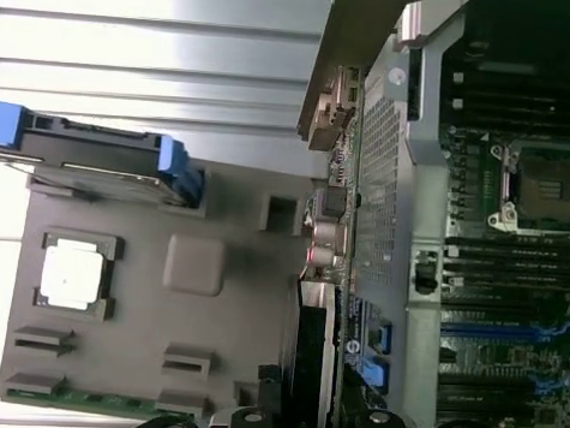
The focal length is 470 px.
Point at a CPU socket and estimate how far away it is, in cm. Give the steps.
Location: (549, 179)
Opposite edges: (545, 234), (548, 143)
Span in the image = √((548 − 545)² + (234 − 143)²) = 91 px
Actual span ≈ 7.4 cm
Distance = focal length × actual span / span in the image = 470 × 7.4 / 91 = 38.2 cm
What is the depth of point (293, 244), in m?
0.379
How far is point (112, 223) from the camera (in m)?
0.368
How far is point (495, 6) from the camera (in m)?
0.271
